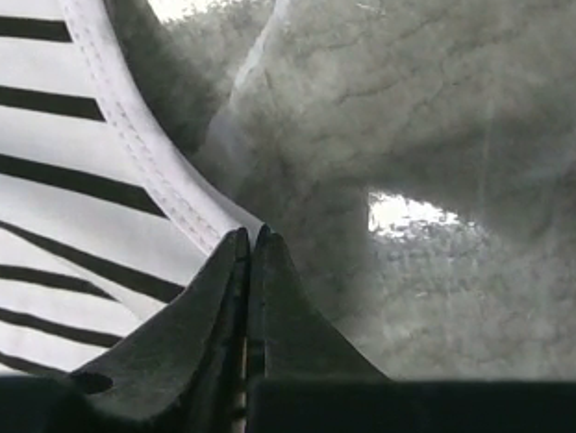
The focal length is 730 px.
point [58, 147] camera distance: 19 centimetres.
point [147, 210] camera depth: 19 centimetres.
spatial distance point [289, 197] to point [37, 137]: 7 centimetres.
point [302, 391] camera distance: 3 centimetres.
